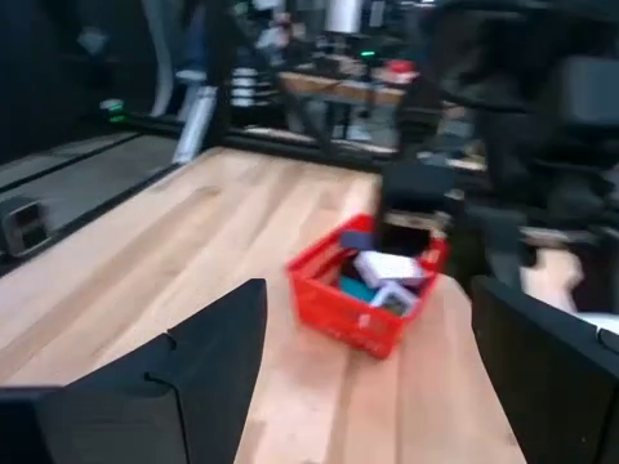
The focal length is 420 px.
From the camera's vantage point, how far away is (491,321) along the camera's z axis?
91 millimetres

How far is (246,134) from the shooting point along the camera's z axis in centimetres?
81.5

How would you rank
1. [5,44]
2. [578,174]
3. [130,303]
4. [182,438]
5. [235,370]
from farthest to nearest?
[5,44]
[130,303]
[578,174]
[235,370]
[182,438]

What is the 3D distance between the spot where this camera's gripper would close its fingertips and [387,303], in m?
0.262

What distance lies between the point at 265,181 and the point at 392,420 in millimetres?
452

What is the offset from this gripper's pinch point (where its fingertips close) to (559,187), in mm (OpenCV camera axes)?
(109, -40, 96)

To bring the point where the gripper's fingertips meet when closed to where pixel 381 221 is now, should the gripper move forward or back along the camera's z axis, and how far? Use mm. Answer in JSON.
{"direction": "forward", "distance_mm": 111}

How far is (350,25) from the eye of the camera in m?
2.215

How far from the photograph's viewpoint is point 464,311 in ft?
1.347

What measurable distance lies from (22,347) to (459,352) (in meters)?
0.345

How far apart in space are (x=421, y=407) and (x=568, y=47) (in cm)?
25.1

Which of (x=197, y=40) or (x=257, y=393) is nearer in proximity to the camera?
(x=257, y=393)

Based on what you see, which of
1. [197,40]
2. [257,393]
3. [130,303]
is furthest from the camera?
[197,40]

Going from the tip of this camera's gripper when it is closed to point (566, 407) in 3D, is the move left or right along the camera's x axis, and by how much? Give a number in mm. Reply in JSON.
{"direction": "right", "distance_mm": 25}

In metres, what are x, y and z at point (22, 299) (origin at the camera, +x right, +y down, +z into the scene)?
(-0.242, 0.057, 0.370)

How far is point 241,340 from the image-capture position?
0.086 meters

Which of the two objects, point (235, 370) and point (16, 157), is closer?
point (235, 370)

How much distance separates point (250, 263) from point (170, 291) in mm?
89

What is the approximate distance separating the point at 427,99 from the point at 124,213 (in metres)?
0.474

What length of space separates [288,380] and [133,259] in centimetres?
22.0

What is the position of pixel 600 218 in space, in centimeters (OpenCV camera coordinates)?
(14.8, -0.7, 20.2)

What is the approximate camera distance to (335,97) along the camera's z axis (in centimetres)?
169.4

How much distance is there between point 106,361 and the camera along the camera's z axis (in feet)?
1.043

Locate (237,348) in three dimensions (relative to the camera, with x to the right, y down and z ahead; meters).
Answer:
(-0.014, 0.023, 0.085)

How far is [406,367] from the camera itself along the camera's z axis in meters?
0.336

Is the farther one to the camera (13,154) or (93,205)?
(13,154)

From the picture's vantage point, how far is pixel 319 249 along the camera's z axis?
0.378 metres
